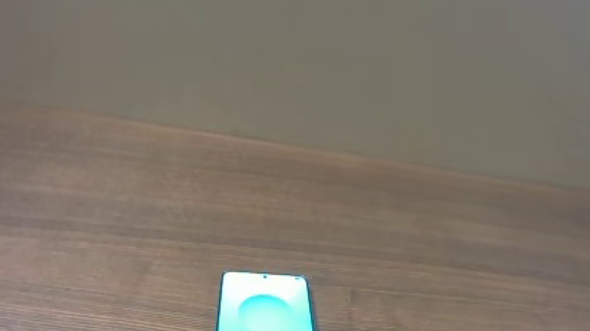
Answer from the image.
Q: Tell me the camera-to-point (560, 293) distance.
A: 42.3cm
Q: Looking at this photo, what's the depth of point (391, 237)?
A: 46.4cm
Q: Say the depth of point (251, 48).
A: 58.1cm
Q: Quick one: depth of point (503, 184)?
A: 63.0cm
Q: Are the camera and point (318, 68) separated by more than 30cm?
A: yes
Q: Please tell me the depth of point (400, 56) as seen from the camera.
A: 58.4cm
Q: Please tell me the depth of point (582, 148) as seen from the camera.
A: 63.7cm
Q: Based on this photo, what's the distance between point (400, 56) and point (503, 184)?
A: 22.6cm
